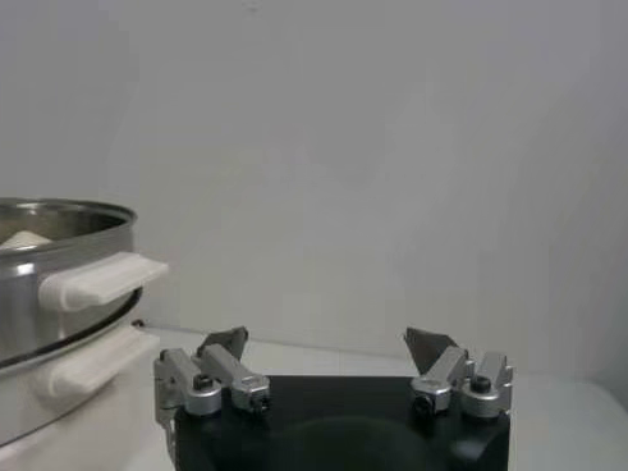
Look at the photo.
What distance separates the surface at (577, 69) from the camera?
It's roughly 47.6 cm from the lens.

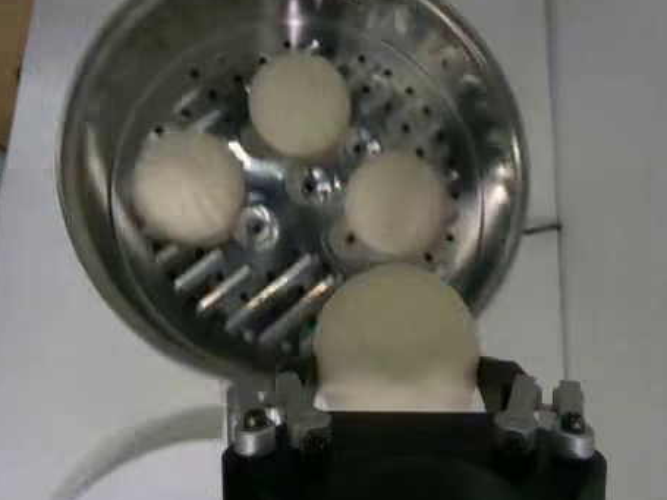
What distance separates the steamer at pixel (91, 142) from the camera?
It's roughly 32.0 cm from the lens.

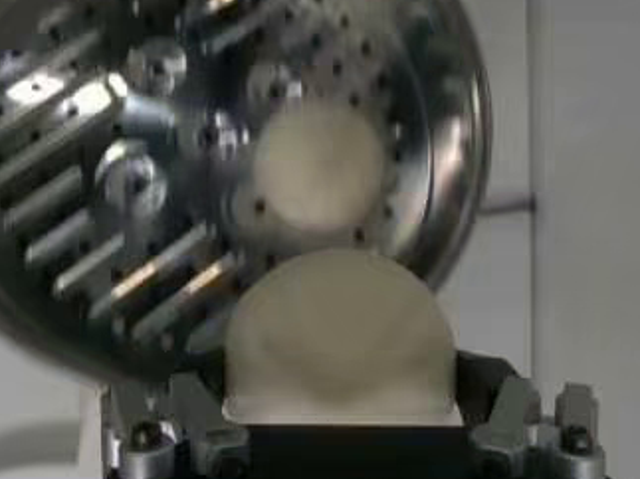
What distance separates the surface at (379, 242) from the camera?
It's roughly 39.0 cm from the lens.

